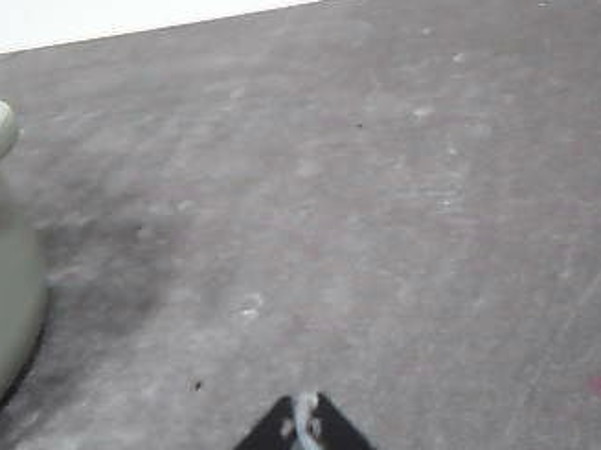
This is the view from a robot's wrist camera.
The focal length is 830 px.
Taking point (74, 276) as the reference, point (236, 30) is farther away by 320 mm.
Of point (190, 428) and point (511, 111), the one farther from the camera is point (511, 111).
The estimated depth of point (175, 274) from the camera is 424 mm.
Point (102, 118) appears at a camera distance of 650 mm.
Seen from the camera, point (572, 226) lies at a depth of 376 mm.
Going straight from point (175, 274) to point (74, 276) covers 62 mm.
